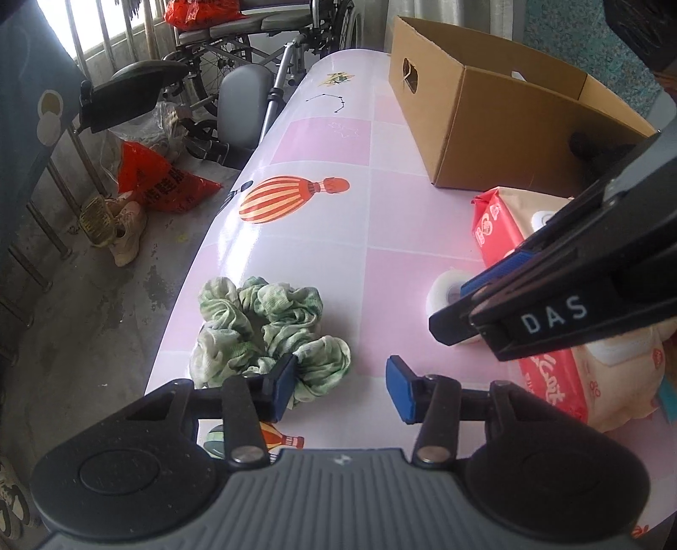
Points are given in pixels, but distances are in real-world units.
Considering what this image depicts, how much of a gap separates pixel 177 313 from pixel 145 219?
914mm

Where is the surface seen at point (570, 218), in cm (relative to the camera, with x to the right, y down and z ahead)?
(10.3, -3.2, 11.3)

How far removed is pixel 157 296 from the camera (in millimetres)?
776

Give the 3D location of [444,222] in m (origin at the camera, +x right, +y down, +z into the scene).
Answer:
(0.084, -0.054, 0.246)

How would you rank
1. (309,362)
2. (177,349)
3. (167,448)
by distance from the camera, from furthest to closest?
1. (177,349)
2. (309,362)
3. (167,448)

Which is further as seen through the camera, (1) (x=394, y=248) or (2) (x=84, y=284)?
(2) (x=84, y=284)

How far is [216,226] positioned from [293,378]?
0.623 feet

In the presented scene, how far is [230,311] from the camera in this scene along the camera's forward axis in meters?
0.147

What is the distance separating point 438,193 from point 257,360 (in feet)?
0.706

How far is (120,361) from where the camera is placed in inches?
26.25

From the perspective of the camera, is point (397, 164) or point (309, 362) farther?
point (397, 164)

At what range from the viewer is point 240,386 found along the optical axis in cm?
9.1

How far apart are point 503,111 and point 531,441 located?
0.240 meters

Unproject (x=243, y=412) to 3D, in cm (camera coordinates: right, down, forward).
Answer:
(-2.6, 3.2, 7.6)

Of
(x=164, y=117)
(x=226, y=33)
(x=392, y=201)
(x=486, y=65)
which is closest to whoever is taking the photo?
(x=392, y=201)

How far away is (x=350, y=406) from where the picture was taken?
159 millimetres

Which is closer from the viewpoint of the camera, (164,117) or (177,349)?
(177,349)

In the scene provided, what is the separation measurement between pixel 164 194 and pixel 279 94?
0.504 m

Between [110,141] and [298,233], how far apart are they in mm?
1269

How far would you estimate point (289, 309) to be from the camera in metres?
0.156

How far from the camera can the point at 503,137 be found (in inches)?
8.59

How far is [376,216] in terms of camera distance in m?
0.246

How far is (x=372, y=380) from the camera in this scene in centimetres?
16.9
